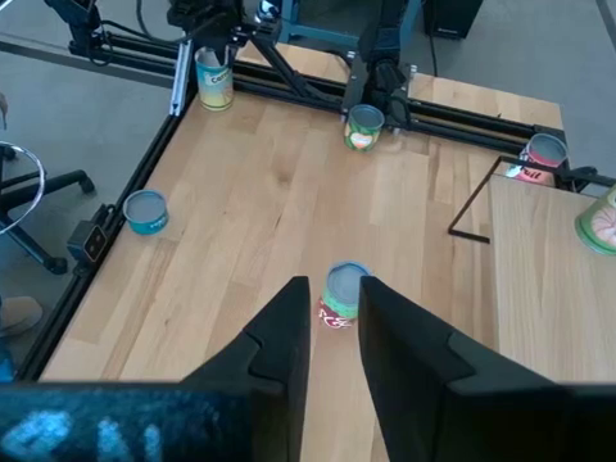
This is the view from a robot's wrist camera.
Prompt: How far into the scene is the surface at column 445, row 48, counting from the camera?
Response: 2.436 m.

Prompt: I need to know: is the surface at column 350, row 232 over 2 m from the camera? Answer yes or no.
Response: No.

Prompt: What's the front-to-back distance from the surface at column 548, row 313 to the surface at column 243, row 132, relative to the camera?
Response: 0.304 m.

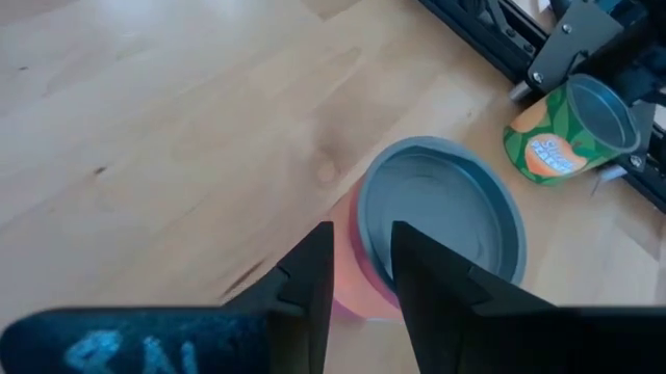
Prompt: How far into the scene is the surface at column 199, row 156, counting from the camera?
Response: 0.187 m.

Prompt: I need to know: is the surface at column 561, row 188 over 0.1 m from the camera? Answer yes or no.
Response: Yes.

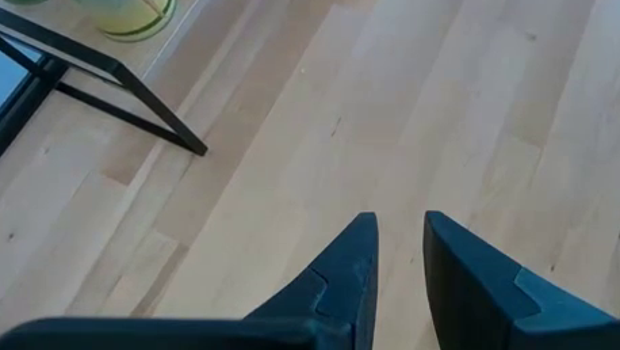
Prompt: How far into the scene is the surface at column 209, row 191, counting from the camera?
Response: 0.465 m.

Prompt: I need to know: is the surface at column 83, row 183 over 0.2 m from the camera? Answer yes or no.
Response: Yes.

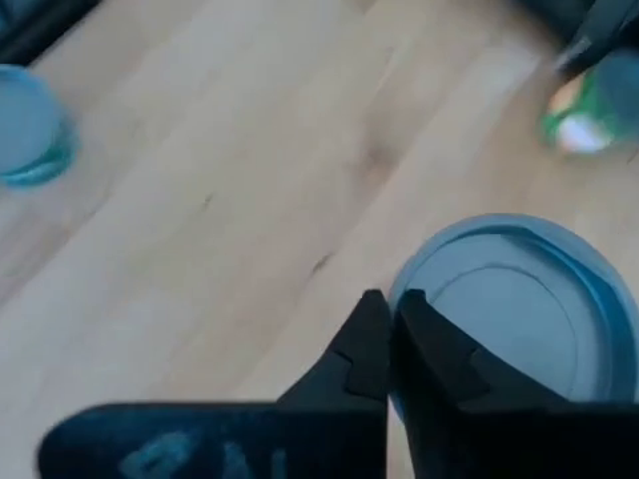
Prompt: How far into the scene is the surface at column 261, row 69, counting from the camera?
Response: 0.317 m.

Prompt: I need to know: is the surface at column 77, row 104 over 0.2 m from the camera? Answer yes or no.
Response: Yes.

